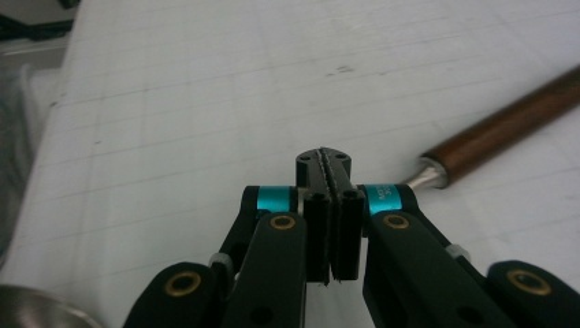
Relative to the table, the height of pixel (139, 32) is 0.000 metres.
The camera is 0.115 metres above the table.
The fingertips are 0.016 metres off the table.
